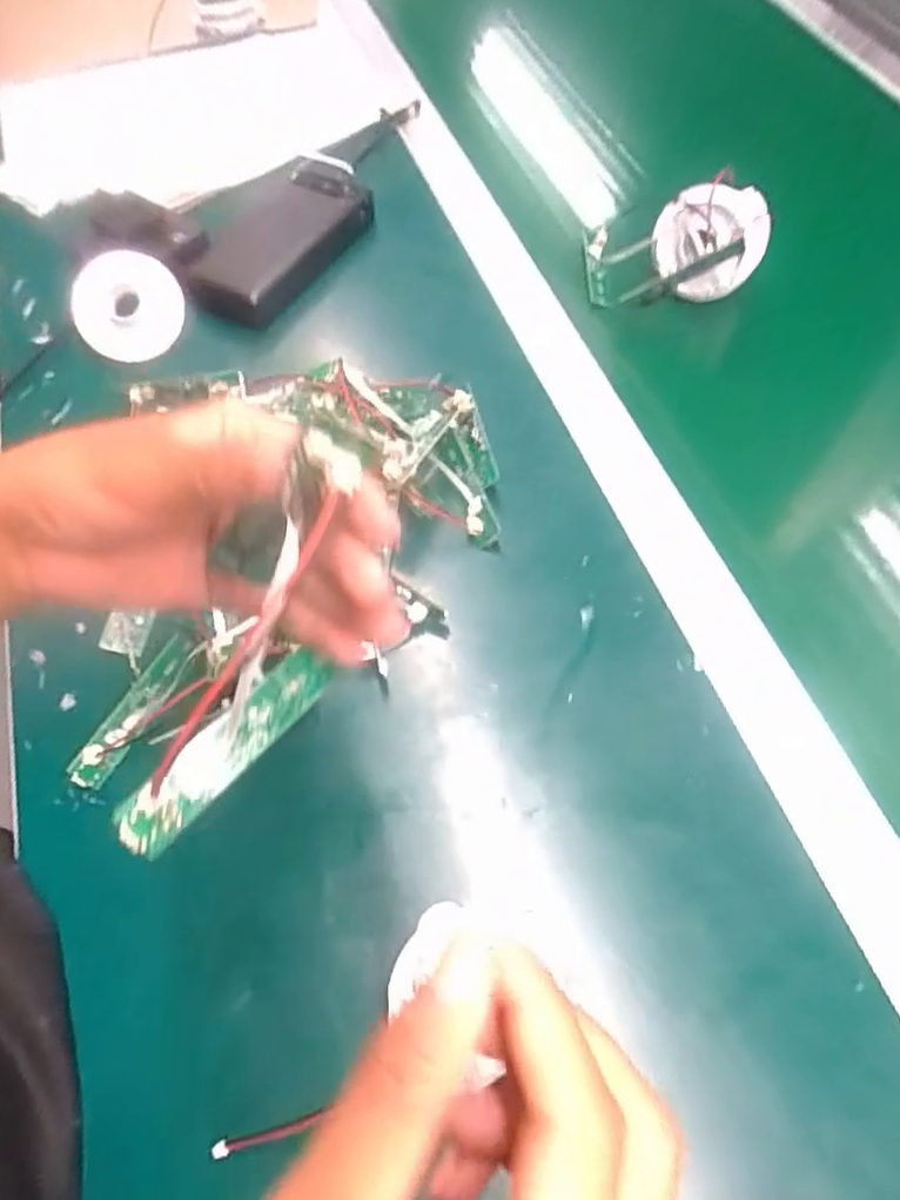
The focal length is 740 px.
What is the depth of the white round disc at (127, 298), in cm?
49.6
